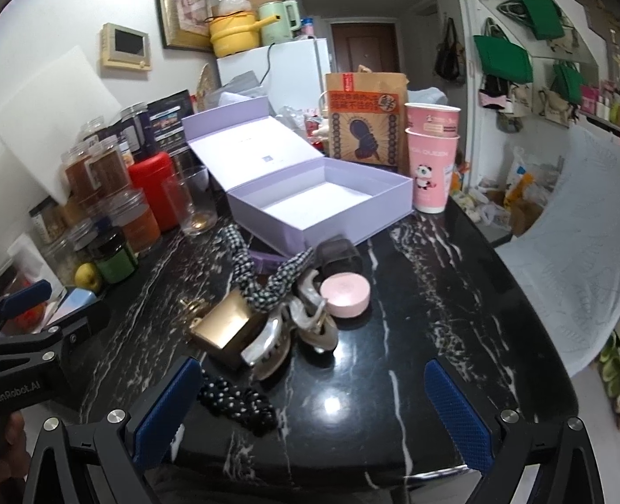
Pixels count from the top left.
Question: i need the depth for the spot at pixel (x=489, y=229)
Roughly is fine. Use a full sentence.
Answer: The depth of the spot at pixel (x=489, y=229) is 1614 mm.

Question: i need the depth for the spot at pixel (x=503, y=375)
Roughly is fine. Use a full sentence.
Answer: The depth of the spot at pixel (x=503, y=375) is 177 mm.

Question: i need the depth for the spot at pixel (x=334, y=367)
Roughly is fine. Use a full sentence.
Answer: The depth of the spot at pixel (x=334, y=367) is 219 mm.

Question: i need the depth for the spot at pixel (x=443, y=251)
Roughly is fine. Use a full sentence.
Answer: The depth of the spot at pixel (x=443, y=251) is 333 mm.

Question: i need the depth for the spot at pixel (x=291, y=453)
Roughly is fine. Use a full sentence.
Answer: The depth of the spot at pixel (x=291, y=453) is 160 mm.

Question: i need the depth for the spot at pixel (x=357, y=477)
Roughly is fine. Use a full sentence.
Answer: The depth of the spot at pixel (x=357, y=477) is 138 mm.

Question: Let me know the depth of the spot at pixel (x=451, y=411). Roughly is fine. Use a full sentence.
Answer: Measured from the camera, the spot at pixel (x=451, y=411) is 76 mm away.

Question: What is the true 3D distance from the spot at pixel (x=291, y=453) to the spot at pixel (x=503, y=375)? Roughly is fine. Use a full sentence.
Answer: distance from the spot at pixel (x=291, y=453) to the spot at pixel (x=503, y=375) is roughly 192 mm

